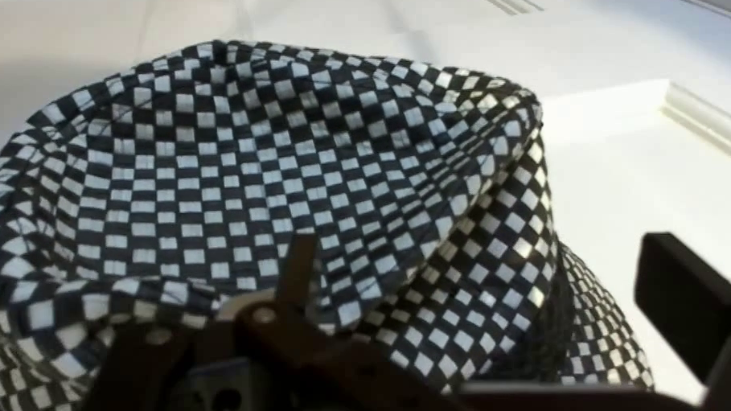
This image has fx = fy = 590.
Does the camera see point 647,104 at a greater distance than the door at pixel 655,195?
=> Yes.
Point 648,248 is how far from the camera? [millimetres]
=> 153 mm.
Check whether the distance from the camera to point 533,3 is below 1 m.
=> Yes.
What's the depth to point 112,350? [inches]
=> 4.1 in.
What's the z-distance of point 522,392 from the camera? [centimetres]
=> 9.7 cm.
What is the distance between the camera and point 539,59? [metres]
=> 0.492 m.
